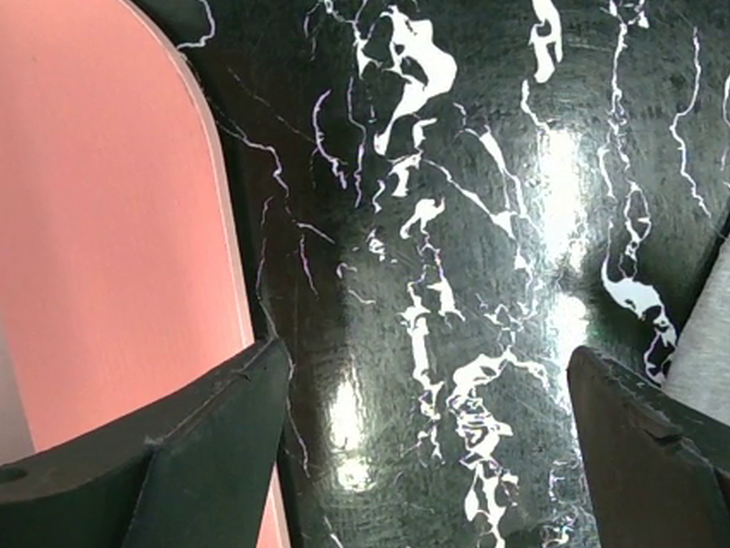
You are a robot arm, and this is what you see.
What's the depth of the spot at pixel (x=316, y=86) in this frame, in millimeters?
Roughly 280 millimeters.
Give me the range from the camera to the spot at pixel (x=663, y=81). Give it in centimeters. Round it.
Roughly 27 centimeters.
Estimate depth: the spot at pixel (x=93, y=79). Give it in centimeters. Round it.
Roughly 25 centimeters.
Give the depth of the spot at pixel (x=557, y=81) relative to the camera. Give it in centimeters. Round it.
Roughly 28 centimeters.
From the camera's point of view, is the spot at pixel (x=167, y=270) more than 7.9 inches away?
Yes.
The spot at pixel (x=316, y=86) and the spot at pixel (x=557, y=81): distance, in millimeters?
Roughly 101 millimeters.
